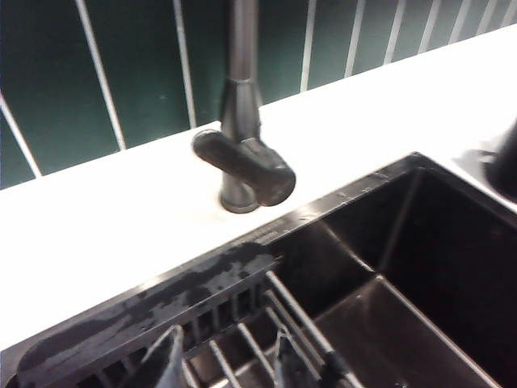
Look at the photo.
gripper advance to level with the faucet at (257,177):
195 millimetres
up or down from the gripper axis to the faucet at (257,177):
down
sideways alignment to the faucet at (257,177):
right: 1 millimetre
